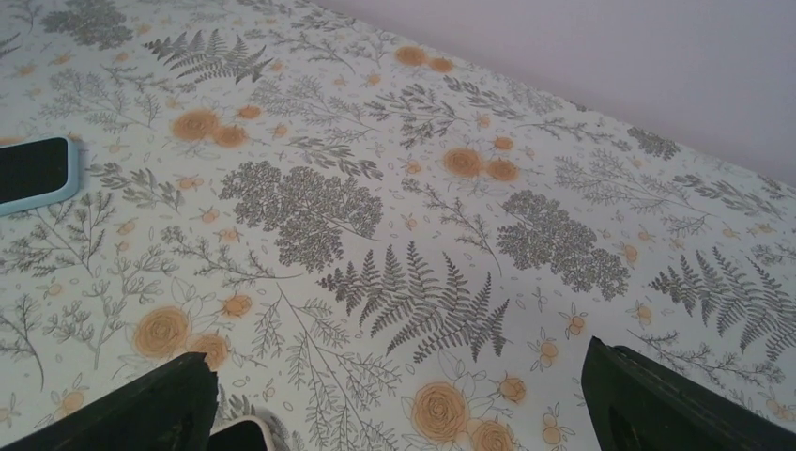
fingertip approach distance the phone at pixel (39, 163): 27cm
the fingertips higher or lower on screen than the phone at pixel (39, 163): Lower
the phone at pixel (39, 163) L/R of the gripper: Left
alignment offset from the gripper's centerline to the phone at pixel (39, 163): Left 34cm; down 3cm
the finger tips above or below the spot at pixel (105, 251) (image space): Below
